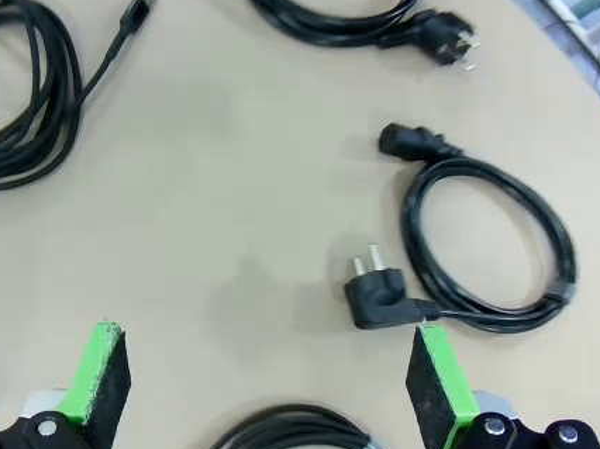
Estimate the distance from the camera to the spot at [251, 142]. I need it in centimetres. 31
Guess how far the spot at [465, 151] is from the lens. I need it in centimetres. 35
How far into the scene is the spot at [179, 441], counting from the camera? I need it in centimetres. 28
